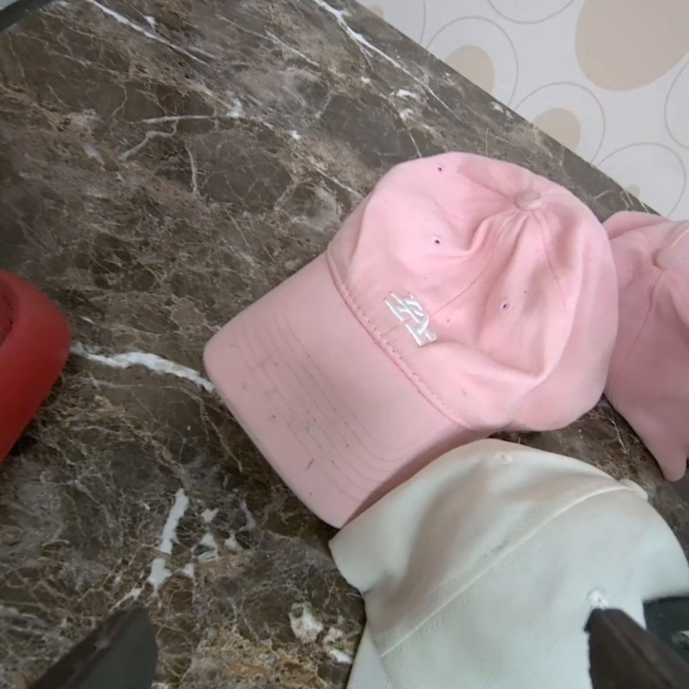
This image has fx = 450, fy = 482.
Suppose the cream-white cap lettered COLORADO gets bumped rightward in the photo. Does that move it toward the centre? no
Pulling a blind down over this picture from the top, which disappears first: the tagged cap located at x=436, y=337 or the cream-white cap lettered COLORADO? the tagged cap
With image rows numbered from the top starting at zero, is the row number of the cream-white cap lettered COLORADO smaller than that of the tagged cap located at x=436, y=337? no
For 'the gripper does not have the cream-white cap lettered COLORADO on its ___ side' to be accurate in the camera view, which word goes in the blank, left or right? left
